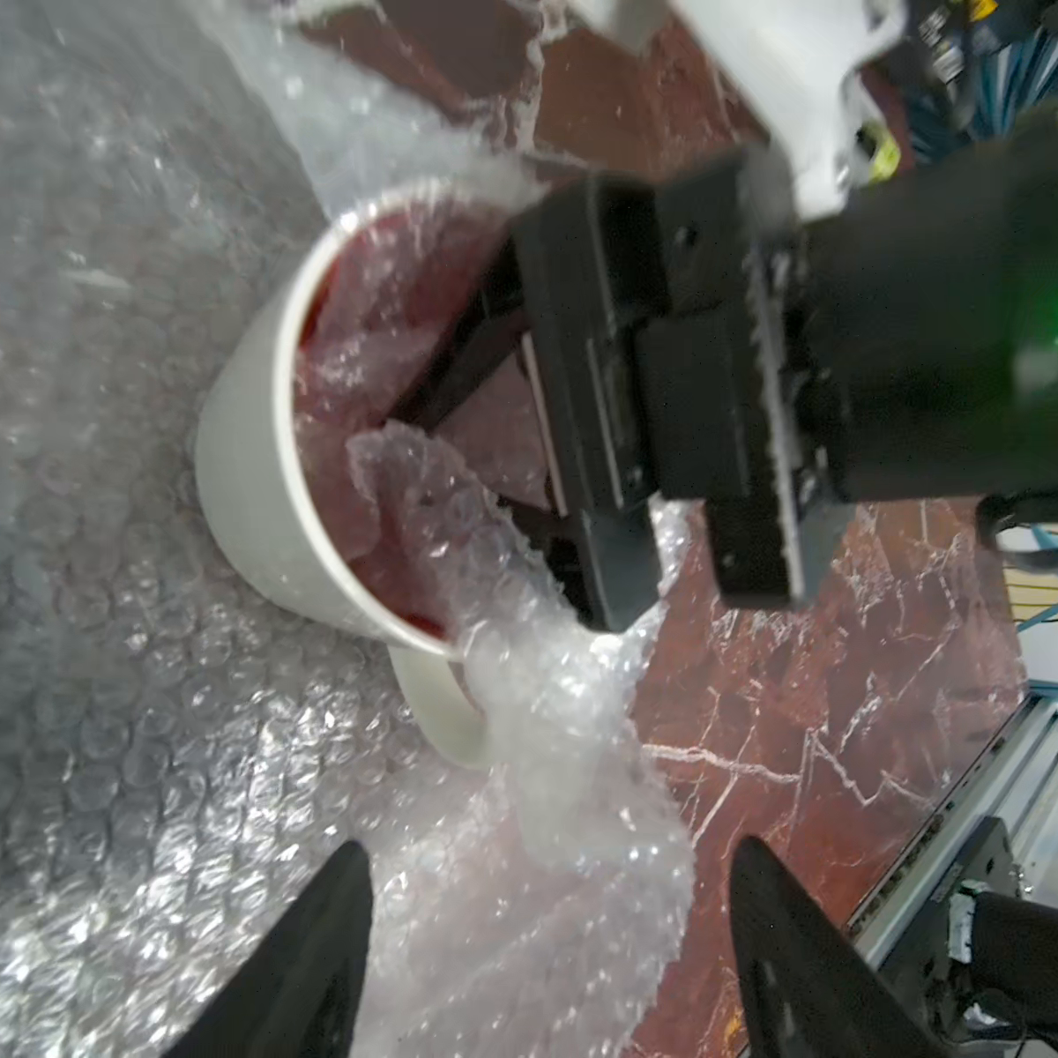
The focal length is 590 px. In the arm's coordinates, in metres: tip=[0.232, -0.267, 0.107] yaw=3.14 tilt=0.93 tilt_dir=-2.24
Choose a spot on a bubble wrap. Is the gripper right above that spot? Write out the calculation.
Bubble wrap: pixel (42, 758)
Spot straight below the gripper: (338, 778)
Error right in the picture ≈ -0.065 m
Error up in the picture ≈ 0.010 m
Picture right, in the arm's axes = (cos(yaw), sin(yaw)) = (cos(3.14), sin(3.14)) = (-1.000, 0.002)
Picture up, in the arm's axes = (-sin(yaw), cos(yaw)) = (-0.002, -1.000)
Move = error right × picture right + error up × picture up = -0.065 × (-1.000, 0.002) + 0.010 × (-0.002, -1.000) = (0.065, -0.010) m
New position = tip + move = (0.232, -0.267) + (0.065, -0.010) = (0.297, -0.277) m
Distance to move = √(0.065² + (-0.010)²) = 0.066 m
Lined up (within 0.02 m)? 0.066 ≥ 0.02, so no
